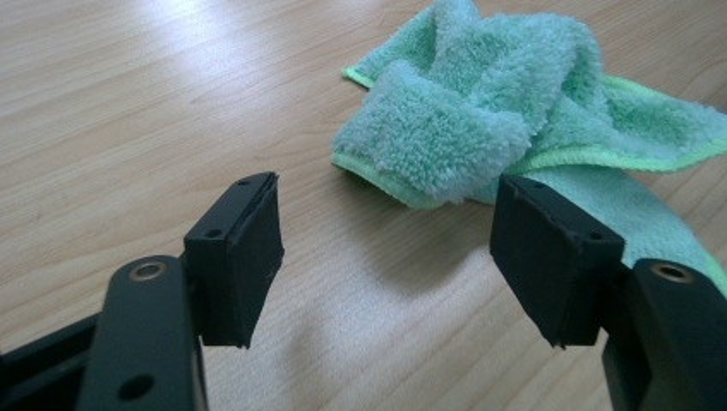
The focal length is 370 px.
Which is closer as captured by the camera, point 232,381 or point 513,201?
point 513,201

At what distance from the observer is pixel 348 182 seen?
167mm

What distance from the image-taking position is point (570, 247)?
0.07 m

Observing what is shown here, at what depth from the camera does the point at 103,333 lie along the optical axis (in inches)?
2.25

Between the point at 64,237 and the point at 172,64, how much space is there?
115 mm

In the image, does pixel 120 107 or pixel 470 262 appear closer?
pixel 470 262

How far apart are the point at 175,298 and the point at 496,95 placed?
110 mm

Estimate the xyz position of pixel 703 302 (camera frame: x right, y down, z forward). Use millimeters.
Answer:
(56, 16, 61)

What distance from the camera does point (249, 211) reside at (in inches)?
3.41

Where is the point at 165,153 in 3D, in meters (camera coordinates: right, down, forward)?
(-0.093, -0.025, 0.176)

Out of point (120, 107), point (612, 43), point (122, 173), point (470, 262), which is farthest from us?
point (612, 43)

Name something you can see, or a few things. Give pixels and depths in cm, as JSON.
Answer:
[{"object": "cloth", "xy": [446, 139], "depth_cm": 11.0}]

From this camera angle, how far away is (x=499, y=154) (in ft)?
0.37

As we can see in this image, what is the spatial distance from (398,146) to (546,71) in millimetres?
57

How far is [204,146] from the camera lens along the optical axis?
0.18 meters

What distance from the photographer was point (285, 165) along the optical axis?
0.17 metres

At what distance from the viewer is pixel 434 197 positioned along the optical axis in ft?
0.37

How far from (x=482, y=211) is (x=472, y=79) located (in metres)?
0.06
